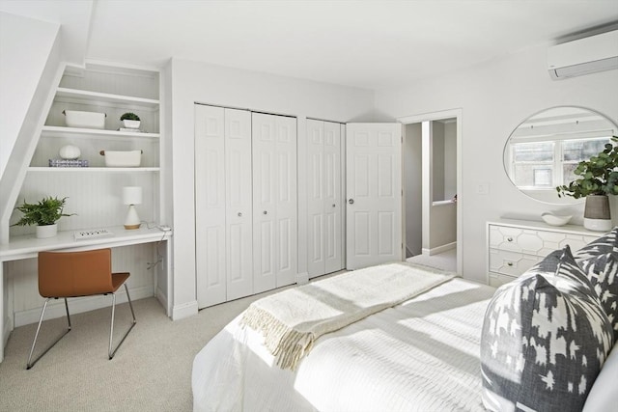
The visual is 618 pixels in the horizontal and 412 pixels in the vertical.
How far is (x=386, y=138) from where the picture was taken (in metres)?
4.32

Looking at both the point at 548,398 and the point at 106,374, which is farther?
the point at 106,374

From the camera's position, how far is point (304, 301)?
1.74 metres

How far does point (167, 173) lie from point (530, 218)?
3562mm

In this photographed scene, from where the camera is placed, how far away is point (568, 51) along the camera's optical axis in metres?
2.68

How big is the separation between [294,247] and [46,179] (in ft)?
8.36

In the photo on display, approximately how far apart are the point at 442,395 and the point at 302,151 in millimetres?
3241

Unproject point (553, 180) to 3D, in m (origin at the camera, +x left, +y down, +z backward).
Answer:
(-2.24, -0.23, -3.04)

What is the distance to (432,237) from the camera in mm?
5438

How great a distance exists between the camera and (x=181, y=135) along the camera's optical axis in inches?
124

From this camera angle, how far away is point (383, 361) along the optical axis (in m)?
1.20

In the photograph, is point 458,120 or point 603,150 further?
point 458,120

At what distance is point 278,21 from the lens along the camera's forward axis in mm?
2482

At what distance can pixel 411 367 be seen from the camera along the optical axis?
1.17m

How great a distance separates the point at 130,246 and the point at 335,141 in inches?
106

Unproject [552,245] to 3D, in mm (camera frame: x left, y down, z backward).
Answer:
(-1989, 323, -2707)

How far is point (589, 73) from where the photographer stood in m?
2.79

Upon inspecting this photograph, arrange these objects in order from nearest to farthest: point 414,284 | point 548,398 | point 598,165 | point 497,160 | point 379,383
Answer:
1. point 548,398
2. point 379,383
3. point 414,284
4. point 598,165
5. point 497,160

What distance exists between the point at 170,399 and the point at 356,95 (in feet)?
12.8

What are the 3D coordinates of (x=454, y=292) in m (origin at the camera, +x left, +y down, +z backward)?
(-0.82, 0.49, -1.88)

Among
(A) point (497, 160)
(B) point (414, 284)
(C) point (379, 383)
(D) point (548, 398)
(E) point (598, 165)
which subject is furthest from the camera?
(A) point (497, 160)

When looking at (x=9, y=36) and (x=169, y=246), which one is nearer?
(x=9, y=36)

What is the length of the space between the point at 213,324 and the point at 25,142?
2.19 meters
